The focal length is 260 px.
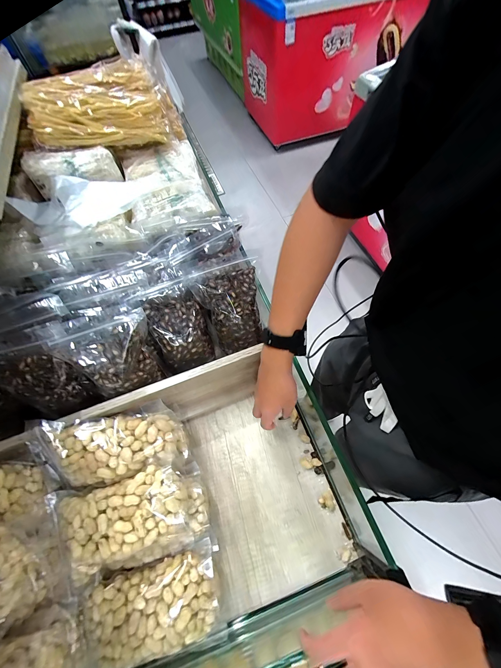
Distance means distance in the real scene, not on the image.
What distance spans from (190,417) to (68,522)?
232 millimetres

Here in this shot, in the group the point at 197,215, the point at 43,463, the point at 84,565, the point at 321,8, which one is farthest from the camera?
the point at 321,8

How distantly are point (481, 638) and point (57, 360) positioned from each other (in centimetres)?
58.4

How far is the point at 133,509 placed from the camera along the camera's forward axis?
36.7 cm

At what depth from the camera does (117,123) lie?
0.64 meters

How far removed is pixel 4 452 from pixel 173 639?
36.5cm

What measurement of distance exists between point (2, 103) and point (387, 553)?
3.635 ft

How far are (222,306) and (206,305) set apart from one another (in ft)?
0.11

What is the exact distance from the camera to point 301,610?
1.256ft

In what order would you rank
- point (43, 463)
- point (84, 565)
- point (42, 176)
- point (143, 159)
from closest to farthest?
1. point (84, 565)
2. point (43, 463)
3. point (42, 176)
4. point (143, 159)

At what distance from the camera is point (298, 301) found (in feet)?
1.16

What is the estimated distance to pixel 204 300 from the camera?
0.49 meters

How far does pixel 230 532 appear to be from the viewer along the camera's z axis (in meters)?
0.44

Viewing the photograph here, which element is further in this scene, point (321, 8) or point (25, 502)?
point (321, 8)

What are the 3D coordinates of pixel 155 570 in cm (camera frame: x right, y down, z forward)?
(-14.2, 35.4, 38.3)

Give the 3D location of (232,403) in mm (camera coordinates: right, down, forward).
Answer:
(-37, 143, 528)

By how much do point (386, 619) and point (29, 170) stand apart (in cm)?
98.2

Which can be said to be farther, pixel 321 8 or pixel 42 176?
pixel 321 8

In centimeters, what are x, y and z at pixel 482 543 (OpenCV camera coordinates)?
(81.6, 73.7, 90.0)

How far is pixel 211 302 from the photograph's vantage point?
0.49 m

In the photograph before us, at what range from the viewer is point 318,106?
1.96 metres

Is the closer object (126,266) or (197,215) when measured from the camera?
(126,266)

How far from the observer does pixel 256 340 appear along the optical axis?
1.749 ft
